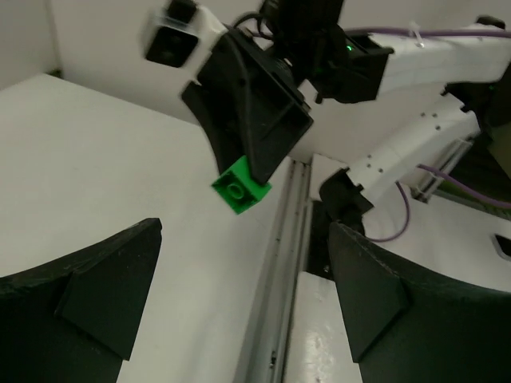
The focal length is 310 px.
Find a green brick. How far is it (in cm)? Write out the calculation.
Location: (235, 185)
Edge pixels: (227, 170), (256, 203)
Apparent size = sqrt((256 - 227)**2 + (203 - 170)**2) = 44 px
Actual size ~ 3.2 cm
Distance from the camera = focal length * actual size / apparent size = 310 * 3.2 / 44 = 22.5 cm
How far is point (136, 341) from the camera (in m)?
0.41
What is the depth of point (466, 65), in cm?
38.6
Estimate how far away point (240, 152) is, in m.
0.27
